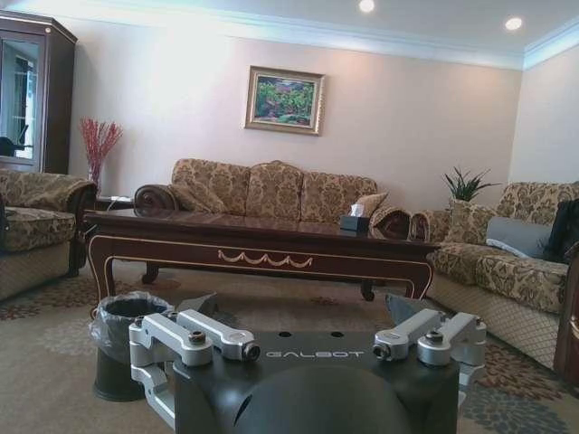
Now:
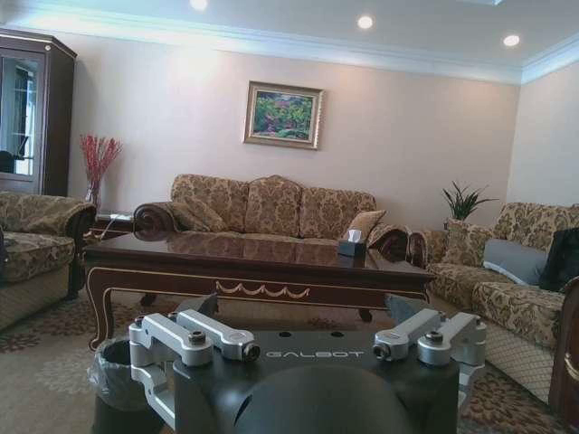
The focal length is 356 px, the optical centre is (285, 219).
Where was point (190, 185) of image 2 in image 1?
[191, 170]
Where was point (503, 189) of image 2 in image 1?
[504, 174]
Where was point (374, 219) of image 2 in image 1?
[375, 201]
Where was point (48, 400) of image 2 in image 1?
[50, 361]
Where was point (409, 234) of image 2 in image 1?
[411, 216]
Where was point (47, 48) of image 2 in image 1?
[47, 30]
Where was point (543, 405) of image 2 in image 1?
[548, 371]
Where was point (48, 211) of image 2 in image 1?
[49, 187]
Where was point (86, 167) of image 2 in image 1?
[86, 152]
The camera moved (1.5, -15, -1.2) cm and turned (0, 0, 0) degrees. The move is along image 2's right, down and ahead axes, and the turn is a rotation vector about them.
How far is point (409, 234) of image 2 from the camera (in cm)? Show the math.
Match in image 1: (411, 216)
Lens distortion: small
Corrected for the turn = (411, 216) rotated by (0, 0, 0) degrees = (411, 216)
Parallax in y = 216 - 234 = -18 px
Pixels from centre = 216 - 219 = -3 px
Depth = (focal length × move down - pixels from centre × move ahead) / parallax = (356 × (-15) - (-3) × (-1.2)) / (-18) = (-5340 - 3.6) / (-18) = -5343.6 / (-18) = 296.9 cm
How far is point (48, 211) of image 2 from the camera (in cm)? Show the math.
Match in image 1: (49, 187)
Lens distortion: small
Corrected for the turn = (49, 187) rotated by (0, 0, 0) degrees = (49, 187)
Parallax in y = 187 - 211 = -24 px
Pixels from centre = 187 - 219 = -32 px
Depth = (focal length × move down - pixels from centre × move ahead) / parallax = (356 × (-15) - (-32) × (-1.2)) / (-24) = (-5340 - 38.4) / (-24) = -5378.4 / (-24) = 224.1 cm
